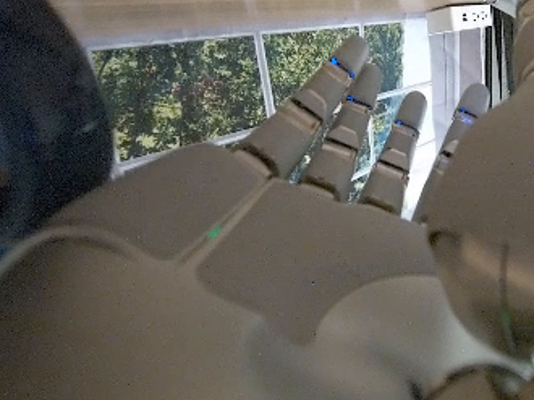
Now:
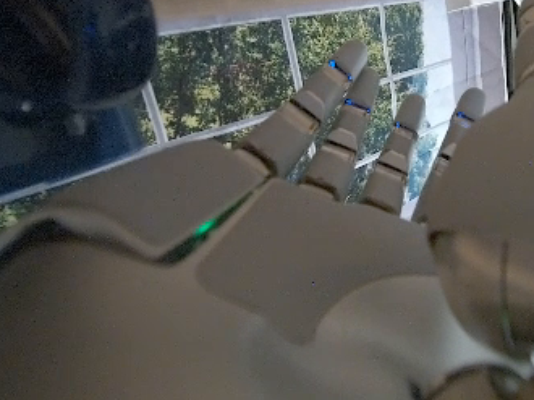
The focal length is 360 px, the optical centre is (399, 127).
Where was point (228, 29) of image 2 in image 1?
[195, 44]
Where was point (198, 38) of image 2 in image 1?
[160, 52]
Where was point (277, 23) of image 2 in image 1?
[249, 39]
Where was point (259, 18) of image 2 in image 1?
[230, 34]
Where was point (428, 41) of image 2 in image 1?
[407, 62]
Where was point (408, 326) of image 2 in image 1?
moved
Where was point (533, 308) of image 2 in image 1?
on the gripper
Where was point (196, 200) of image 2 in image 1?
on the gripper
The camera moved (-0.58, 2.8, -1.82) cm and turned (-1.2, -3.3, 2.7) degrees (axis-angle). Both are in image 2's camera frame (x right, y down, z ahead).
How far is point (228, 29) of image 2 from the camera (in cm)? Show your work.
Match in image 1: (195, 44)
Lens distortion: small, but non-square pixels can throw off triangulation
Depth ≈ 51.2 cm
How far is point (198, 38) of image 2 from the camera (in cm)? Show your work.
Match in image 1: (160, 52)
Lens distortion: small, but non-square pixels can throw off triangulation
Depth ≈ 49.0 cm
